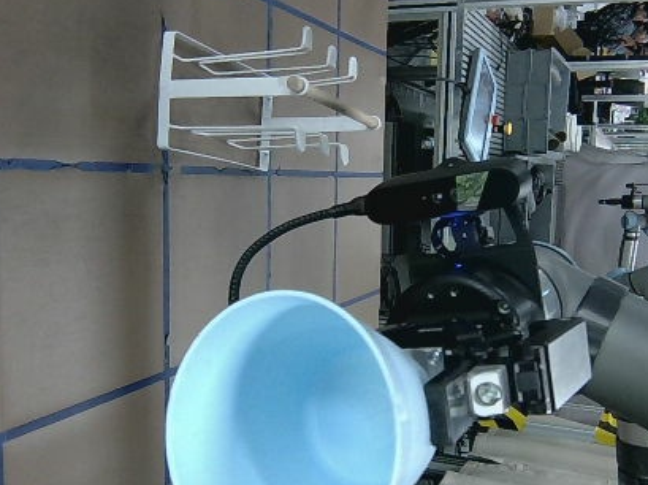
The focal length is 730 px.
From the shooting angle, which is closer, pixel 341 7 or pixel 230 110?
pixel 230 110

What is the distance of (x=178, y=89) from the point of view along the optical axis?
0.835 m

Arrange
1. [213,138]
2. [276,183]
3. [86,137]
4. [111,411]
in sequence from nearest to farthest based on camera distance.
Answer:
[86,137]
[111,411]
[213,138]
[276,183]

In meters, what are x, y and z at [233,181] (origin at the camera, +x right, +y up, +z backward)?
(-0.118, 0.080, -0.984)

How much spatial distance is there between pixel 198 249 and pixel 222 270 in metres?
0.062

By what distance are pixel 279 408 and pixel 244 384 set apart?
2.2 centimetres

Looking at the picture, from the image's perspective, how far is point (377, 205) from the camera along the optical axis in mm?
393

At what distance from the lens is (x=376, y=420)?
0.878 feet

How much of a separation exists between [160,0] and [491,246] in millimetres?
581

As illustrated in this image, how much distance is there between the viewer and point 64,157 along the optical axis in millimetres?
715

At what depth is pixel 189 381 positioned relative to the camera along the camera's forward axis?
23.4 cm

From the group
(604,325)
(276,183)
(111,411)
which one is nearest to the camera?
(604,325)

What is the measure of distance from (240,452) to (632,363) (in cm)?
27.3

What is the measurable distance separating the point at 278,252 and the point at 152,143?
32.3 centimetres

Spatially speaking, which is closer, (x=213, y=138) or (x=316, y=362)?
(x=316, y=362)

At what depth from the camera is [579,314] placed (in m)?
0.442

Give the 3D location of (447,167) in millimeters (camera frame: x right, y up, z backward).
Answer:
(65, 40, -384)

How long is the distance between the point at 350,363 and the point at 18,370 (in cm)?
50.1

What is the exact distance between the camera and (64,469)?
736mm

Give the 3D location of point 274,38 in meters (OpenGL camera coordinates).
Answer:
(-0.069, 0.291, -1.063)

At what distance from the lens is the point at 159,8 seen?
83.0 centimetres

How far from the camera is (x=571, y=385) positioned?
28.7cm
